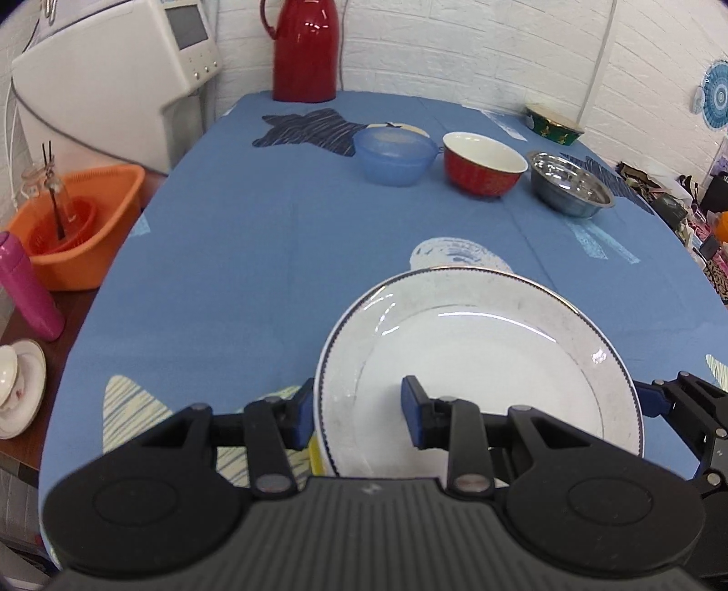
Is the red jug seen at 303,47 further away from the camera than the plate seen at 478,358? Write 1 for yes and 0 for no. 1
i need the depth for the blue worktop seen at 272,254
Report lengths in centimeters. 28.2 cm.
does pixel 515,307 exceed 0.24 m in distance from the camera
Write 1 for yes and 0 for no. 0
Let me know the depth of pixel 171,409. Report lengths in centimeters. 18.0 cm.
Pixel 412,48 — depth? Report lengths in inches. 24.1 in.
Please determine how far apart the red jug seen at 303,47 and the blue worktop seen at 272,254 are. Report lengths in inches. 19.9 in.
